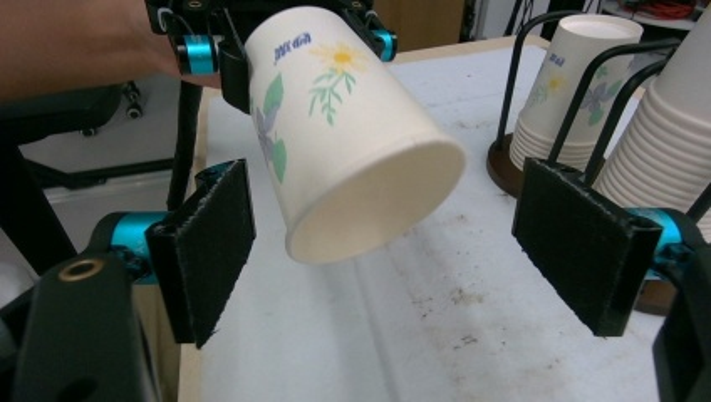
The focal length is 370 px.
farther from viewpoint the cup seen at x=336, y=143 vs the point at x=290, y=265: point at x=290, y=265
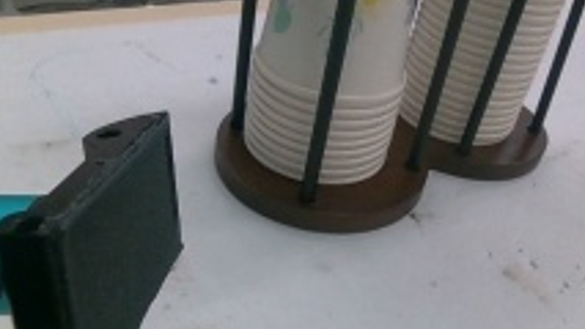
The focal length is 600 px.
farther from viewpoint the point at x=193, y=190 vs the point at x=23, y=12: point at x=23, y=12
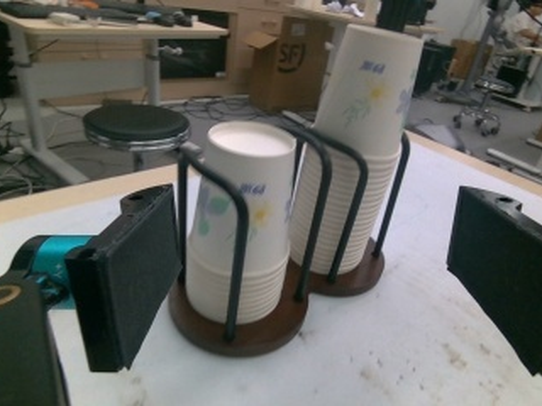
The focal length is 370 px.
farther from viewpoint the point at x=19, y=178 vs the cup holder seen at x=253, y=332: point at x=19, y=178
